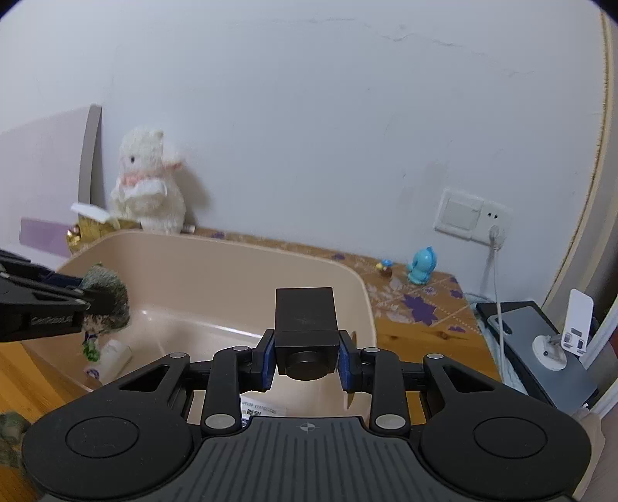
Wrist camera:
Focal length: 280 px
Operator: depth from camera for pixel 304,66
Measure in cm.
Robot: 42.4 cm.
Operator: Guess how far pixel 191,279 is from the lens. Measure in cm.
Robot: 32.5 cm.
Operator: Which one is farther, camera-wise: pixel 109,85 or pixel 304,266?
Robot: Pixel 109,85.
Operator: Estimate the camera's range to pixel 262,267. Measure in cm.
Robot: 31.1 cm.
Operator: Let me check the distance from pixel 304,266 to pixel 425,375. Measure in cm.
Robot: 22.6 cm.
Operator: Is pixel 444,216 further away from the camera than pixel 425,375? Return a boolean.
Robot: True
